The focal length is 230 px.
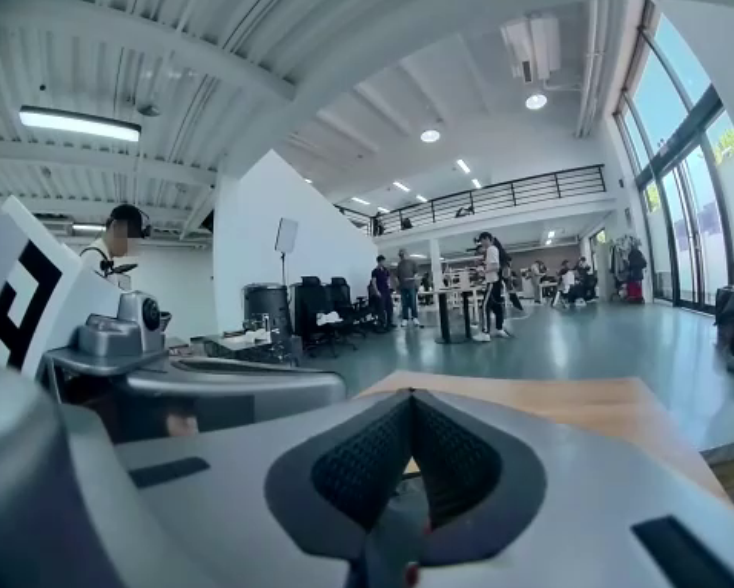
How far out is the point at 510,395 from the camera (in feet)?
2.197

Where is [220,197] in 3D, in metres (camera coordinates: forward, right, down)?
(2.632, -1.884, -1.165)

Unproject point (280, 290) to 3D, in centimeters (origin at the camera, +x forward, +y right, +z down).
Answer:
(328.8, -123.4, -3.6)

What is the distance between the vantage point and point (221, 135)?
2133 millimetres

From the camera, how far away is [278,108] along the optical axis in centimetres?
168.8

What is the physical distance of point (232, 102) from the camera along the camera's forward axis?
1.658m

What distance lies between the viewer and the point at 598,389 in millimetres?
511

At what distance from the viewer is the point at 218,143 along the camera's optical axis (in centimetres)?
226.4

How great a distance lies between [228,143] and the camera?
230.7cm

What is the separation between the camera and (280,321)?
3.214 meters

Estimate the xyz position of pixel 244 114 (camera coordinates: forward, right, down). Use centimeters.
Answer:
(185.7, -128.9, -172.0)

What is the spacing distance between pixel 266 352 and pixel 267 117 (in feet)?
6.728

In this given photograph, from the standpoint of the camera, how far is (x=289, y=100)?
5.184 feet
